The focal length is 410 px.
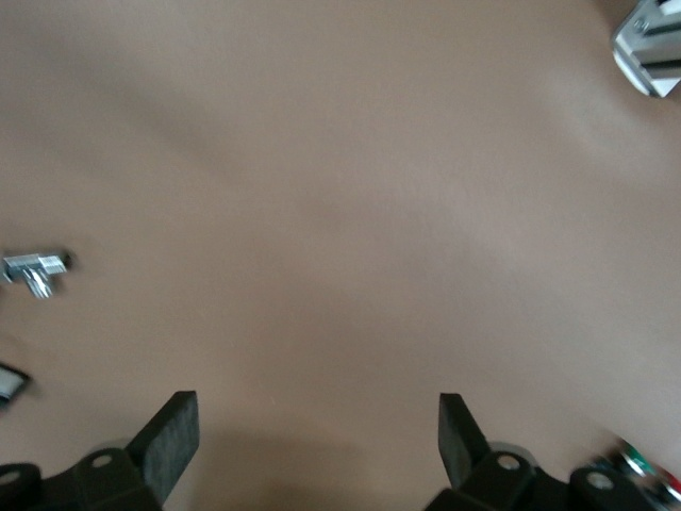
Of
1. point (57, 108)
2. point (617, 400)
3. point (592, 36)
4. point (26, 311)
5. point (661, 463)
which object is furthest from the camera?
point (661, 463)

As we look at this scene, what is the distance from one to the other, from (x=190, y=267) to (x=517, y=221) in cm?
32.4

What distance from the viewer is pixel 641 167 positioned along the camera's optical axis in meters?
0.410

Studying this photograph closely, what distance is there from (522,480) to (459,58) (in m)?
0.346

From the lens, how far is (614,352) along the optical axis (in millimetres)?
490

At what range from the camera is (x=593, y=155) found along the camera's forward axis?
399mm

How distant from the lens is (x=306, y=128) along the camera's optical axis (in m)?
0.358

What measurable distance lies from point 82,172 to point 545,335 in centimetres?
49.4

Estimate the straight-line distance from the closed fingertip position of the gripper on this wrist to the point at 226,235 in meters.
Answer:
0.254

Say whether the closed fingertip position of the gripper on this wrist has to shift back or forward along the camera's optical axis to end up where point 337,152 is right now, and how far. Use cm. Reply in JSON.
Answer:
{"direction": "forward", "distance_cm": 20.4}

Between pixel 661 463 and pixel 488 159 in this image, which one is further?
pixel 661 463

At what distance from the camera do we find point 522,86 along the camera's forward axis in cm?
36.8

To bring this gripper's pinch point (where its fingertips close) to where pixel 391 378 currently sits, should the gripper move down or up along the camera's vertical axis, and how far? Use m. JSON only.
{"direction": "down", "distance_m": 0.070}

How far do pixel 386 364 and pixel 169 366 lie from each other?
229 mm

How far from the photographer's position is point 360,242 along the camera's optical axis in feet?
1.314

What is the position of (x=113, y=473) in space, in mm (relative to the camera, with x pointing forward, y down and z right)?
(100, 52, -56)

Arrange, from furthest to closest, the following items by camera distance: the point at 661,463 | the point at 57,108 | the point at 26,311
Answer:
the point at 661,463 → the point at 26,311 → the point at 57,108

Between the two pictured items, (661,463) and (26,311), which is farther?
(661,463)

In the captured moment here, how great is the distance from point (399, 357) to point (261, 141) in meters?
0.266

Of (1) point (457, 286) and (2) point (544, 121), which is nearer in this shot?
(2) point (544, 121)

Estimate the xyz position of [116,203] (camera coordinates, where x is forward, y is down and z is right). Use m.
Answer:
(0.360, -0.049, -0.200)

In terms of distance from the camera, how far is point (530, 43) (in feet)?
1.168

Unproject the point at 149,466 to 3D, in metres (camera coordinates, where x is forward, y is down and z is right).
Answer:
(0.115, 0.058, -0.055)

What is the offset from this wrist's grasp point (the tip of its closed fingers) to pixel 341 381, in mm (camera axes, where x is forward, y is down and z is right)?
(291, 72, 7)

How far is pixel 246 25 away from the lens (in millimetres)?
325

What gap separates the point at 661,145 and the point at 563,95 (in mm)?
122

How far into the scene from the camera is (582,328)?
47.1cm
